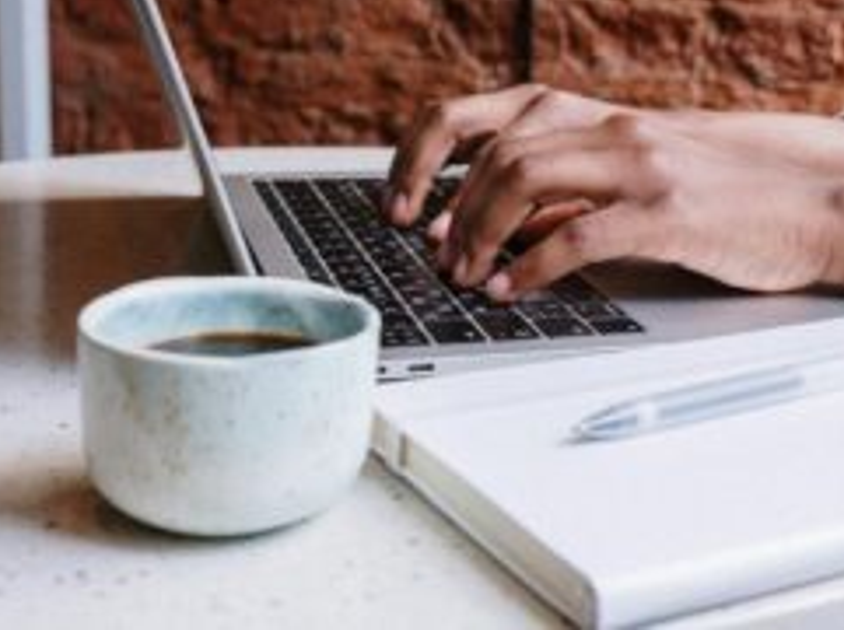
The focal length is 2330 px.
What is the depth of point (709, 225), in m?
0.882
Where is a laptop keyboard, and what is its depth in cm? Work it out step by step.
Location: (411, 274)
Opposite edges: (257, 190), (642, 330)
Size in the image = √((642 − 257)² + (330 − 190)²) = 410 px
Actual size ≈ 15.9 cm
Distance = focal length × actual size / size in the image = 2330 × 15.9 / 410 = 90.4 cm
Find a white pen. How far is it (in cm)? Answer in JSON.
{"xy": [772, 386], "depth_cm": 76.3}
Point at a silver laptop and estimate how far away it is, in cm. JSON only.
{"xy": [397, 257], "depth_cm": 93.0}
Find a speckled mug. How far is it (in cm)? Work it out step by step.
Location: (225, 404)
Opposite edges: (85, 411), (372, 393)
Size in the image = √((372 − 85)² + (411 − 393)²) = 288 px
Actual size ≈ 8.4 cm
Distance = focal length × actual size / size in the image = 2330 × 8.4 / 288 = 68.0 cm
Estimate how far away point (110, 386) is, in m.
0.678
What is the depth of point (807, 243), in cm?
89.9
